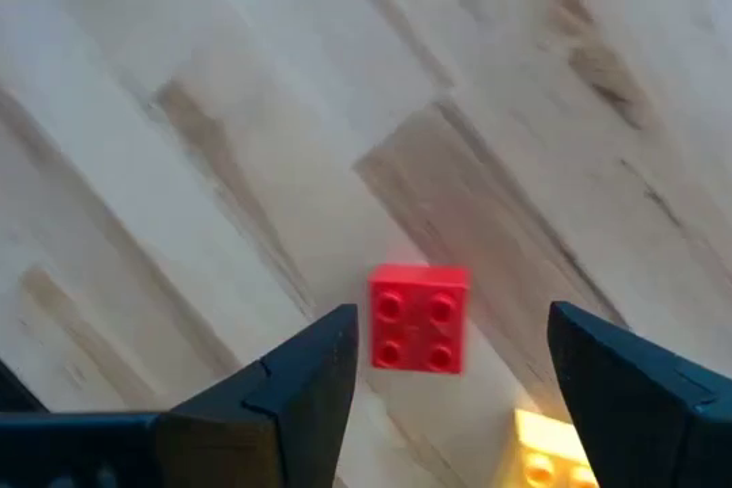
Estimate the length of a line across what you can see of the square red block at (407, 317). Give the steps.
Actual size ≈ 3.2 cm
Edges: (370, 315), (466, 321)
Size in pixels = √((466 − 370)² + (321 − 315)²) = 96 px
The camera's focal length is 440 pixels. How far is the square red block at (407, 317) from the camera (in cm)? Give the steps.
Distance = focal length × actual size / size in pixels = 440 × 3.2 / 96 = 14.7 cm
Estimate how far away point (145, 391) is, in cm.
18.9
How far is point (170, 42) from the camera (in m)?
0.151
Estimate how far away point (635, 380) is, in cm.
7.1
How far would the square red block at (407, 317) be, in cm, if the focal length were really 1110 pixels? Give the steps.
Distance = focal length × actual size / size in pixels = 1110 × 3.2 / 96 = 37.0 cm
